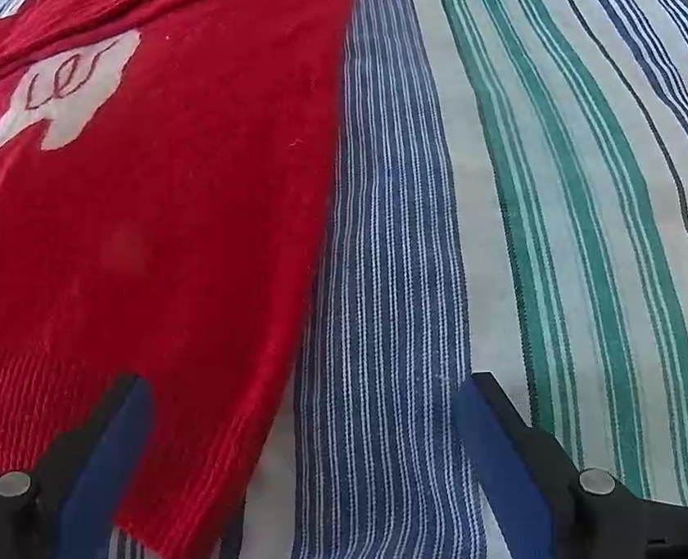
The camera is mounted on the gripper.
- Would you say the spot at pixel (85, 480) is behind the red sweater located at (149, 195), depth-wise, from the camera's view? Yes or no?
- No
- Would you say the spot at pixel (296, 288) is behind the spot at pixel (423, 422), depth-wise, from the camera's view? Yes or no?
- Yes
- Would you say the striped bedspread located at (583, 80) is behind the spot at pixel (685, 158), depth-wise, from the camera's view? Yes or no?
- Yes
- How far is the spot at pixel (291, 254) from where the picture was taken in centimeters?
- ~15.1 cm
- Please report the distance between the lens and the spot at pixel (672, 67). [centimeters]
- ~15.8 cm
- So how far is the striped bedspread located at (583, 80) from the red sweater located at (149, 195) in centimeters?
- ~17.1 cm
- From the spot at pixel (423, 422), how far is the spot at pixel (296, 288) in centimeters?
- ~5.3 cm
